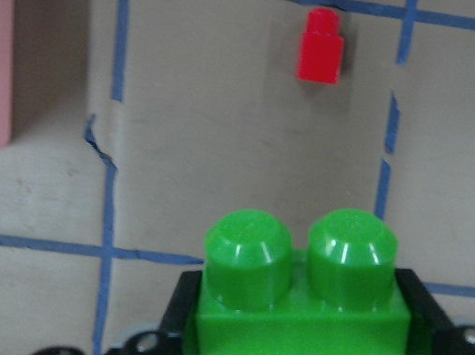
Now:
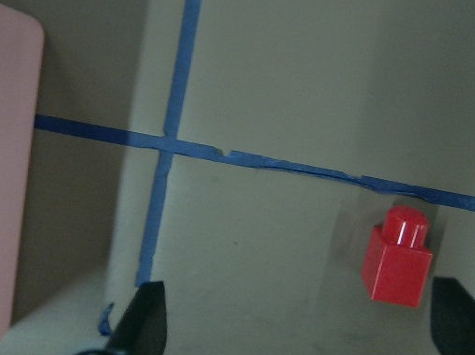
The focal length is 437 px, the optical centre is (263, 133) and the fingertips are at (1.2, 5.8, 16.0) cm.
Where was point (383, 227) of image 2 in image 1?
[305, 26]
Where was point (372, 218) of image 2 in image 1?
[298, 27]
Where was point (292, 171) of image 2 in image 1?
out of view
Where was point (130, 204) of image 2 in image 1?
[100, 26]
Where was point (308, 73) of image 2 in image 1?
out of view
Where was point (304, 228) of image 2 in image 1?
[244, 38]
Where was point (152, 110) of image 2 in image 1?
out of view
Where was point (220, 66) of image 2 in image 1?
out of view
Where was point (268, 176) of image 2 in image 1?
out of view
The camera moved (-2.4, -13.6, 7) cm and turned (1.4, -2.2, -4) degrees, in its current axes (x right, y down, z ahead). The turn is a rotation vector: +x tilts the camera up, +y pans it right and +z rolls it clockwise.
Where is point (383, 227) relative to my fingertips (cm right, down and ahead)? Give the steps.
Same point in image 1: (305, 26)
Lens distortion: small
Without the rotation = (305, 26) rotated by (-1.4, 2.2, 4) degrees = (329, 41)
Parallax in y = 41 - 227 = -186 px
Pixels from centre = 41 - 133 = -92 px
Depth = (focal length · move down - pixels from centre · move ahead) / parallax = (437 · (-13.6) - (-92) · 7) / (-186) = (-5943.2 - (-644)) / (-186) = -5299.2 / (-186) = 28.5 cm
Right of the camera = (x - centre x) · depth / focal length = (383 - 263) · 28.5 / 437 = 7.8 cm
Down from the camera = (y - centre y) · depth / focal length = (227 - 133) · 28.5 / 437 = 6.1 cm
From the fingertips = (right, down, depth) - fingertips = (7.8, 6.1, 28.5) - (1.2, 5.8, 16.0) = (6.6, 0.3, 12.5) cm
Would closing now pinch that exact spot? no
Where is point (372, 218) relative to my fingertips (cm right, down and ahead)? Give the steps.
Same point in image 1: (298, 27)
Lens distortion: small
Without the rotation = (298, 27) rotated by (-1.4, 2.2, 4) degrees = (322, 41)
Parallax in y = 41 - 218 = -177 px
Pixels from centre = 41 - 133 = -92 px
Depth = (focal length · move down - pixels from centre · move ahead) / parallax = (437 · (-13.6) - (-92) · 7) / (-177) = (-5943.2 - (-644)) / (-177) = -5299.2 / (-177) = 29.9 cm
Right of the camera = (x - centre x) · depth / focal length = (372 - 263) · 29.9 / 437 = 7.5 cm
Down from the camera = (y - centre y) · depth / focal length = (218 - 133) · 29.9 / 437 = 5.8 cm
From the fingertips = (right, down, depth) - fingertips = (7.5, 5.8, 29.9) - (1.2, 5.8, 16.0) = (6.3, 0.0, 13.9) cm
Would closing now pinch that exact spot? no
